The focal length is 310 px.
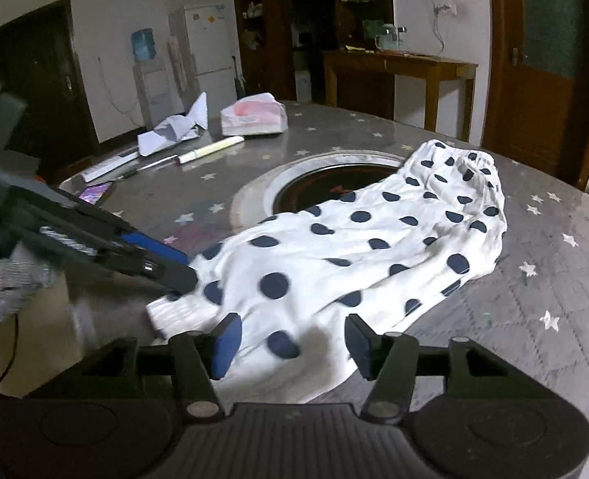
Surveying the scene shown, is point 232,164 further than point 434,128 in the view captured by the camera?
No

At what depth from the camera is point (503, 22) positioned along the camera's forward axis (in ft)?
4.14

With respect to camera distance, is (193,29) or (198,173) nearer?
(198,173)

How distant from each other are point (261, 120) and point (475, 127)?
199.2 centimetres

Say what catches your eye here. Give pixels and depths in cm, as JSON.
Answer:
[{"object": "pale pen", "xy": [210, 150], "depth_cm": 53.7}]

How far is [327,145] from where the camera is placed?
52.5 cm

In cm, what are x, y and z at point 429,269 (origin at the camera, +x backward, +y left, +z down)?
(-22.7, -10.8, 2.4)

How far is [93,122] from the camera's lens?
281.7cm

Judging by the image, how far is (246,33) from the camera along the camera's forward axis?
10.748 feet

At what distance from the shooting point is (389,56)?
1376mm

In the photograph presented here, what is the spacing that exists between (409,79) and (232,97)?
205.4cm

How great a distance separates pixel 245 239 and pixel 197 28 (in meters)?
3.41

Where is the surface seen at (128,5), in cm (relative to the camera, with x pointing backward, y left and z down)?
(-236.1, 188.9, -270.2)

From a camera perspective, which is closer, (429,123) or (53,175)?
(429,123)

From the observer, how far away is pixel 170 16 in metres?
2.65

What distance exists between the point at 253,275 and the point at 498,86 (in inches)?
87.59

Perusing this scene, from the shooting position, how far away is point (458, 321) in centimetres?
21.2

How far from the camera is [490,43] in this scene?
1431 millimetres
